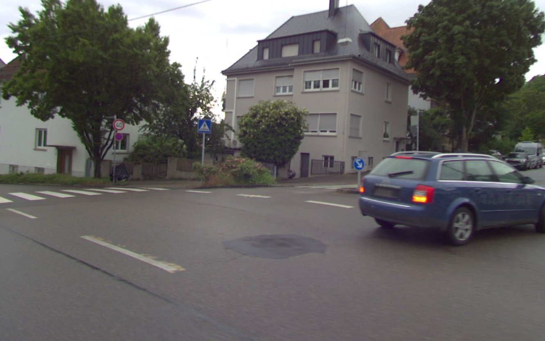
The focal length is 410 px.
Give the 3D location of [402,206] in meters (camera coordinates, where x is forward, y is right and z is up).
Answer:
(6.43, 2.01, -0.53)

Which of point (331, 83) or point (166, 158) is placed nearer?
point (166, 158)

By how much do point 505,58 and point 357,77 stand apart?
9515 mm

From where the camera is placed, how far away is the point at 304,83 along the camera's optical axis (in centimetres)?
2937

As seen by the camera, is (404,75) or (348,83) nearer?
(348,83)

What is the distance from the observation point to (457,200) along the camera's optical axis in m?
6.46

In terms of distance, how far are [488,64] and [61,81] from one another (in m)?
26.1

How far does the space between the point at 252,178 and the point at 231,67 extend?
63.2 feet

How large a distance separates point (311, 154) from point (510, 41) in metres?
14.5

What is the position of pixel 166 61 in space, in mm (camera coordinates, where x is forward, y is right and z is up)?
(21672, -5796, 5739)

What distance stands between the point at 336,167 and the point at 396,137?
27.8 ft

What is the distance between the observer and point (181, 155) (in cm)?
2751

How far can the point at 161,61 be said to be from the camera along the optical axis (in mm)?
22117

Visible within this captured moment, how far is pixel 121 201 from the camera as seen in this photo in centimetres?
1245

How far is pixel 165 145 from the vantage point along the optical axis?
3145cm

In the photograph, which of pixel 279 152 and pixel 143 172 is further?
pixel 143 172

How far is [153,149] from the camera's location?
31.1m

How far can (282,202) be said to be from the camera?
11.5m

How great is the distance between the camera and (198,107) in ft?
89.3

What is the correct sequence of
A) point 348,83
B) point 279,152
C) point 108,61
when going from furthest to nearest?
1. point 348,83
2. point 279,152
3. point 108,61

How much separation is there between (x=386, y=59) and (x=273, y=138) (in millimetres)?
14474

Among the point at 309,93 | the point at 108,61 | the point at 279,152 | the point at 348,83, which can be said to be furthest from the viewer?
the point at 309,93

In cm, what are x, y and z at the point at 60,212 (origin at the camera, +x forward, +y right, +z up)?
(1012, -530, -101)
